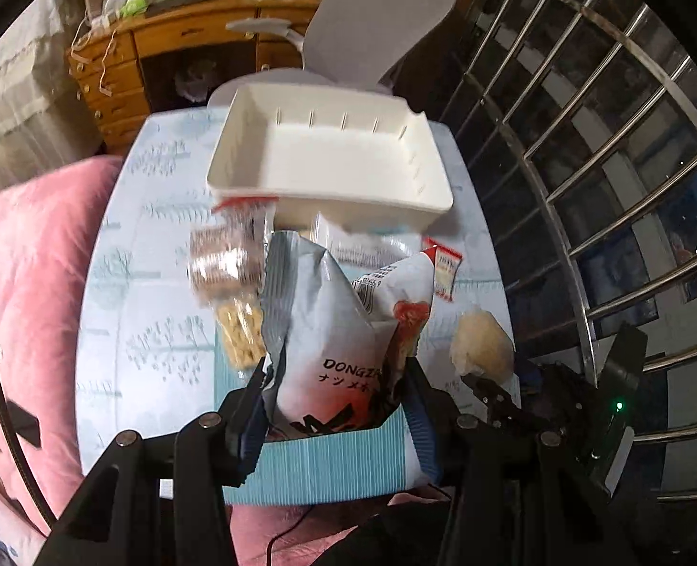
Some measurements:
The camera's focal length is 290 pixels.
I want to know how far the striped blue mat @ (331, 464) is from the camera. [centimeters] 32.1
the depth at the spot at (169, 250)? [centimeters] 37.4
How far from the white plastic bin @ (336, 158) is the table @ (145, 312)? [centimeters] 40.2
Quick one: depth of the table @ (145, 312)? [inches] 13.2
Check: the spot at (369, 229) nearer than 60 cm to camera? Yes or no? Yes
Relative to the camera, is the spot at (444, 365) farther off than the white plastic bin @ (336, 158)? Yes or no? No
